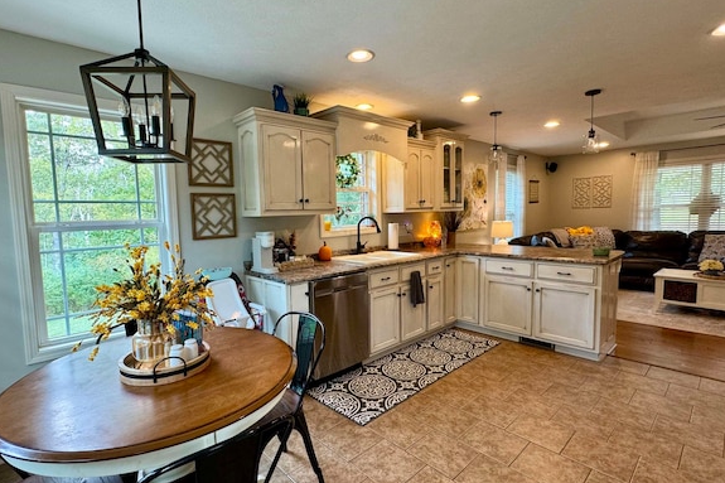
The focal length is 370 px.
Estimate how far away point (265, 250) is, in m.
3.077
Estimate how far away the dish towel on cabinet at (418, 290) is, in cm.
367.6
